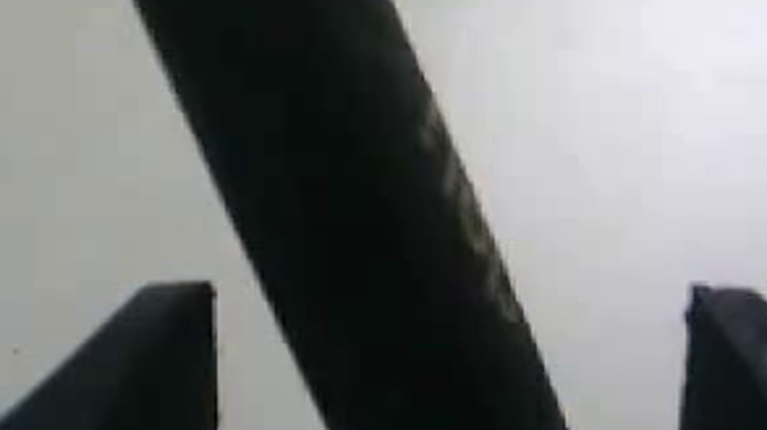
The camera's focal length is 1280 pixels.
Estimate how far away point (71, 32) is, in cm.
41.3
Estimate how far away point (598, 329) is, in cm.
36.9
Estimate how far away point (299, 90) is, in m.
0.086
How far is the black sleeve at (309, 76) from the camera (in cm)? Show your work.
Physical span ≈ 1.6 cm
Edge pixels: (192, 130), (403, 33)
Apparent span = √((403 − 192)² + (130 − 33)²) = 232 px
Distance = focal length × physical span ÷ apparent span = 1280 × 1.6 ÷ 232 = 8.8 cm
